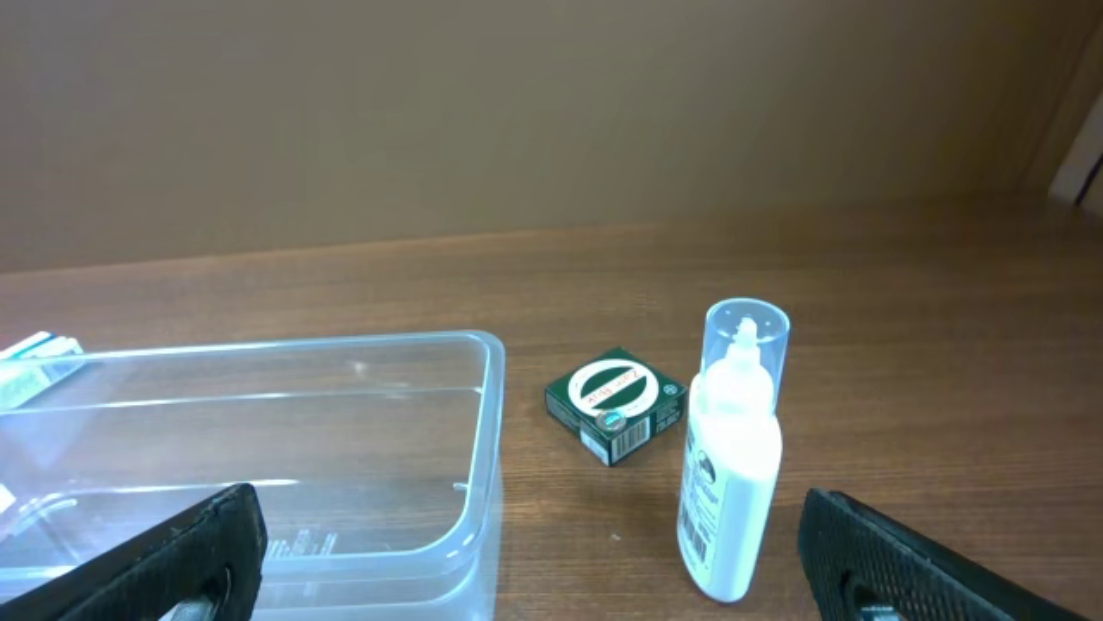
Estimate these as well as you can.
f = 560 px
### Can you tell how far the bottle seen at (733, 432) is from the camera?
The camera is 21 cm from the bottle seen at (733, 432).

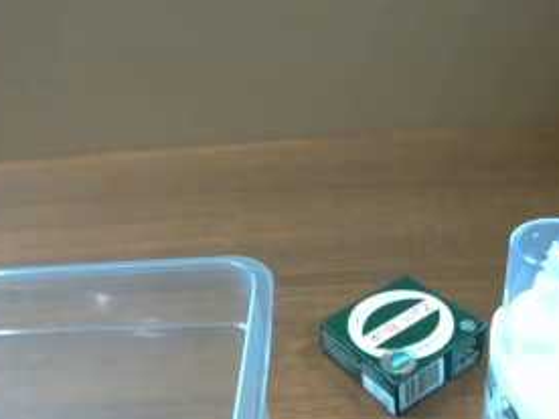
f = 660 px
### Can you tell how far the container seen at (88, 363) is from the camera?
The camera is 38 cm from the container seen at (88, 363).

